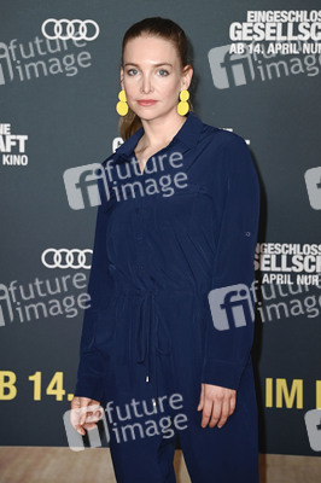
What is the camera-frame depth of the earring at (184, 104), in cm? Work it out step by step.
Opposite edges: (183, 89), (183, 116)
Physical size across the line of sight ≈ 5.9 cm
Size in the image = 116 − 89 = 27 px
Focal length ≈ 1820 px
Depth = focal length × physical size / size in the image = 1820 × 5.9 / 27 = 397.7 cm
